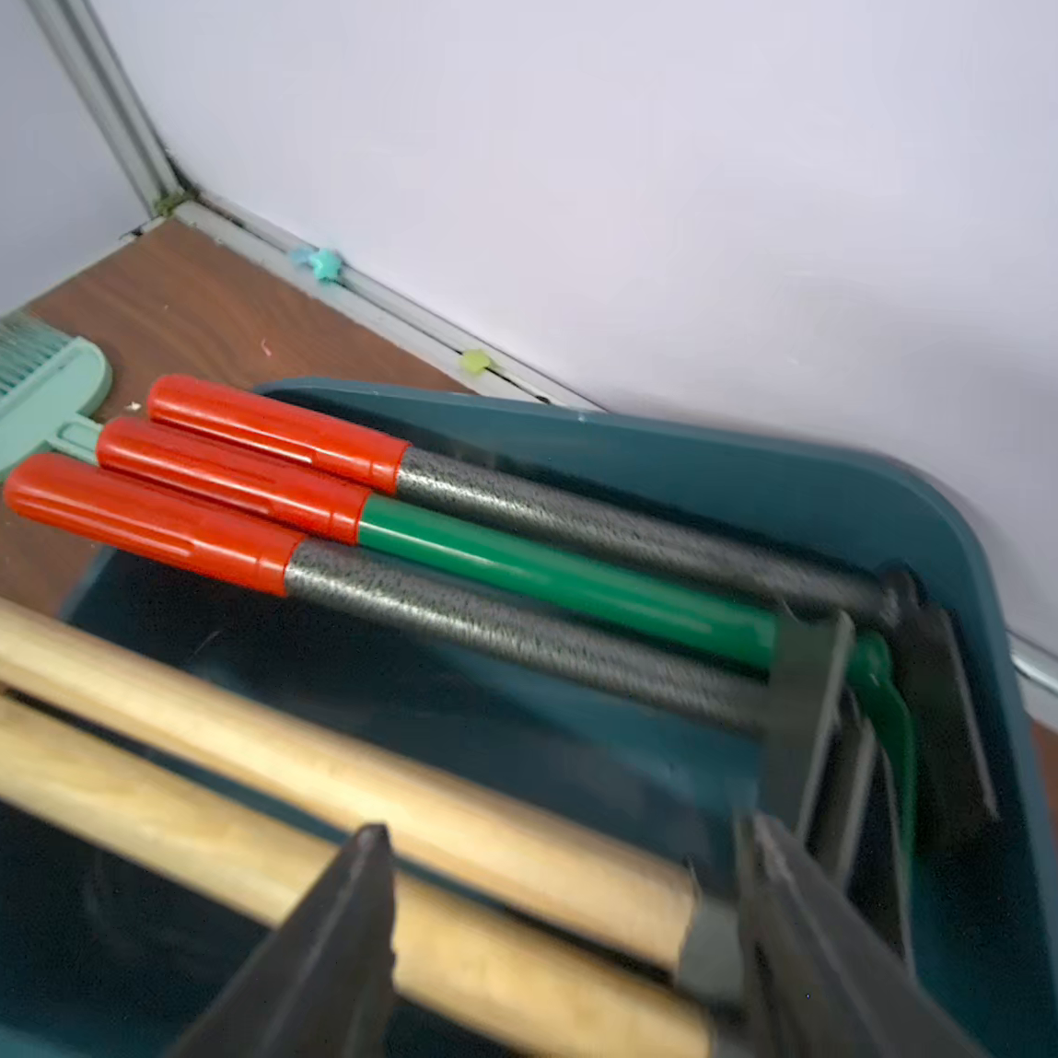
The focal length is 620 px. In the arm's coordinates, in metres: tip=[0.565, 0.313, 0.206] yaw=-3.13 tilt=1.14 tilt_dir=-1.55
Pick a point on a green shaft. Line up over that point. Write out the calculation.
Green shaft: at (680, 614)
Where the gripper would land: (562, 943)
Error right in the picture ~ 0.047 m
Error up in the picture ~ 0.103 m
Picture right, in the arm's axes = (cos(yaw), sin(yaw)) = (cos(-3.13), sin(-3.13)) = (-1.000, -0.012)
Picture up, in the arm's axes = (-sin(yaw), cos(yaw)) = (0.012, -1.000)
Move = error right * picture right + error up * picture up = 0.047 * (-1.000, -0.012) + 0.103 * (0.012, -1.000) = (-0.046, -0.104) m
Goal = tip + move = (0.565, 0.313) + (-0.046, -0.104) = (0.519, 0.209) m
Length of the move = sqrt((-0.046)**2 + (-0.104)**2) = 0.114 m
Lined up before moving (within 0.02 m)? 0.114 >= 0.02, so no
